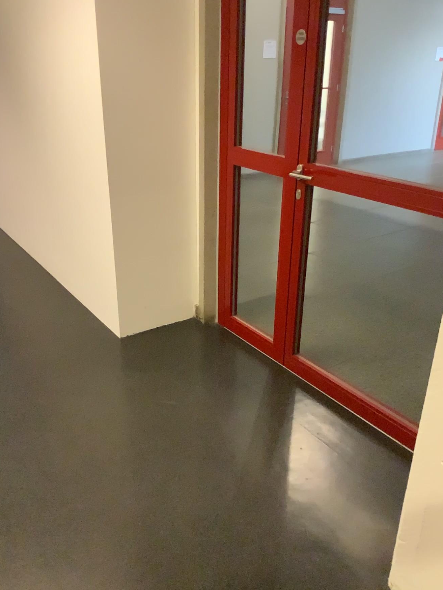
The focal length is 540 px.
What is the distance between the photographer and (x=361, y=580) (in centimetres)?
171

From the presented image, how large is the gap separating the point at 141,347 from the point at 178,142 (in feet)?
3.86

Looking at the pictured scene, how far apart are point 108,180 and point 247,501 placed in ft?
5.57

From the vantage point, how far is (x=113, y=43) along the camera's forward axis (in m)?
2.55

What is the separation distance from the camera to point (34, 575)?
1709 millimetres

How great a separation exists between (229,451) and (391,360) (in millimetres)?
1189

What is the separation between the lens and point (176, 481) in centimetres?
210

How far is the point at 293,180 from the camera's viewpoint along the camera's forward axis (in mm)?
2462

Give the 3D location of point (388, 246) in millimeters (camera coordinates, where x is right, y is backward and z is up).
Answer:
(1480, -4745, 430)

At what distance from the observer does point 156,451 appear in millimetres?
2268

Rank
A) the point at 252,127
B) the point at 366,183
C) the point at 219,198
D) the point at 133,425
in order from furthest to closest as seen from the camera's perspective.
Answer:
1. the point at 252,127
2. the point at 219,198
3. the point at 133,425
4. the point at 366,183

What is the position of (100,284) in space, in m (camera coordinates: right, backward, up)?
(-0.75, -3.30, 0.07)

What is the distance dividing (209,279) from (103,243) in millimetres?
670

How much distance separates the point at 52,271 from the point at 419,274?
2838 millimetres

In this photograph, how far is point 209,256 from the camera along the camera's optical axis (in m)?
3.24

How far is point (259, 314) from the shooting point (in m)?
3.62

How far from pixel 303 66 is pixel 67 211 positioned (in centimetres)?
180

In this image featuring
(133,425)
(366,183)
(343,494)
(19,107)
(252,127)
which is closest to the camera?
(343,494)

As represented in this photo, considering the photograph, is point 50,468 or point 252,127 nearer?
point 50,468

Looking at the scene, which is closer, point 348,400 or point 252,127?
point 348,400

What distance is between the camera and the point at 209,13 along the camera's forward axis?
2737mm

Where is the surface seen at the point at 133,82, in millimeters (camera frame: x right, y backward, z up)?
(-440, -2672, 1065)

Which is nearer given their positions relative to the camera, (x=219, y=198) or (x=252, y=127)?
(x=219, y=198)
